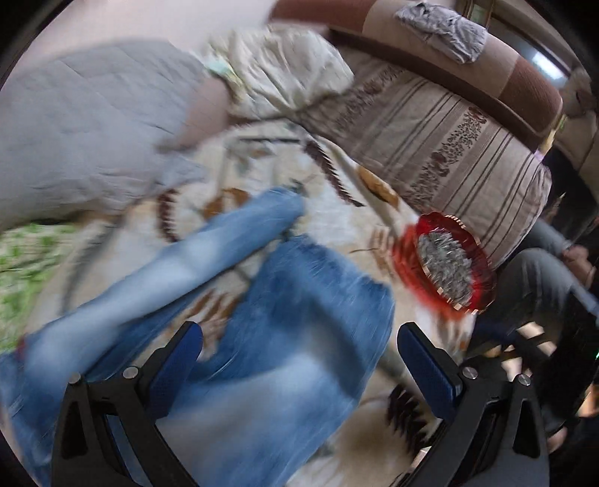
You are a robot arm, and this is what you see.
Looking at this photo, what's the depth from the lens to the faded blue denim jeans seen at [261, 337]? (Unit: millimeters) 240 millimeters.
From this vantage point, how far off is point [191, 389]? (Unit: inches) 6.7 inches.
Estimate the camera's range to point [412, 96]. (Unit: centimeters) 41.1 centimeters.
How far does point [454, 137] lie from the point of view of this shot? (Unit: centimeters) 37.2 centimeters.
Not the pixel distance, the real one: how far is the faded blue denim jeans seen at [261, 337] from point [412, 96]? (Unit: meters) 0.605 meters.
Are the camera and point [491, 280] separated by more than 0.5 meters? No.
